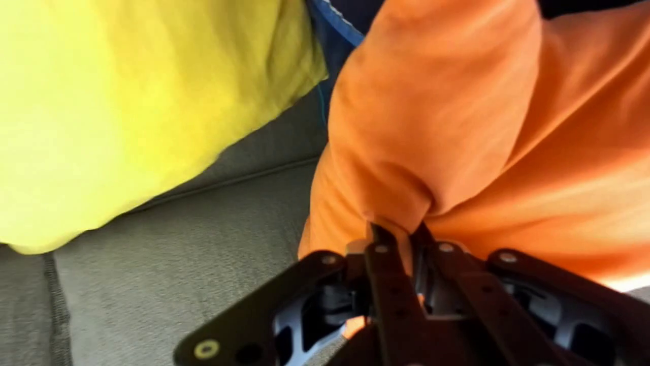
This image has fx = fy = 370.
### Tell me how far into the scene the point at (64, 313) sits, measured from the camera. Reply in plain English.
It's 41.5 cm away.

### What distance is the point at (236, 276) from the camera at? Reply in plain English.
About 43.7 cm from the camera.

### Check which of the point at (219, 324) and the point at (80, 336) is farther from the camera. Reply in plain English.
That's the point at (80, 336).

